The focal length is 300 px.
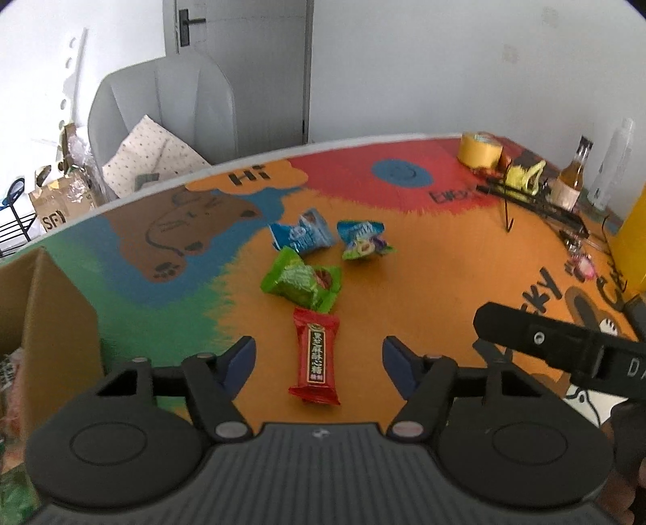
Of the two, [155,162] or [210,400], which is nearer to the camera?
[210,400]

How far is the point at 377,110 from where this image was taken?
3.982 feet

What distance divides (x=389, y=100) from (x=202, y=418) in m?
1.355

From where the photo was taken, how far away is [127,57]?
3.410 feet

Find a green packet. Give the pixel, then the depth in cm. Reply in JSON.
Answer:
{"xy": [300, 280], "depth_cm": 22.9}

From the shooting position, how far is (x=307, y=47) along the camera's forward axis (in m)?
1.482

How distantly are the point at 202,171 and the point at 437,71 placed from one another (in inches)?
36.53

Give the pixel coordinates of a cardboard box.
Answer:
(44, 323)

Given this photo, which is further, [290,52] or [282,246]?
[290,52]

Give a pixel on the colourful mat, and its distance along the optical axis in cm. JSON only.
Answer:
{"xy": [424, 283], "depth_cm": 26.4}

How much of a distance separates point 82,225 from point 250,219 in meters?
0.246

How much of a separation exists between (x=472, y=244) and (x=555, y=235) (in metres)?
0.181

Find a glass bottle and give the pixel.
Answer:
(573,177)

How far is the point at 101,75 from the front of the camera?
1017 mm

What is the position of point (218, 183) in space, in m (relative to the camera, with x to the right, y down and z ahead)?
(-0.136, -0.118, 0.375)

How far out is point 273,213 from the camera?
1.076ft

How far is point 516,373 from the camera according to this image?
78mm

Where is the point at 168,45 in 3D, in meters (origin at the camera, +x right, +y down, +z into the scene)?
(-0.812, -1.212, 1.118)

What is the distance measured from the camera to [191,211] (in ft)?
1.080

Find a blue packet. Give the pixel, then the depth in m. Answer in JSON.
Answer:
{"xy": [303, 234], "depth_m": 0.256}

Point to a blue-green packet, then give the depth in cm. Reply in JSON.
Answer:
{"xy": [363, 240], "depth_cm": 26.6}

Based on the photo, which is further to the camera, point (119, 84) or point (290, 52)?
point (290, 52)

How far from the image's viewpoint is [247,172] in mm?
396
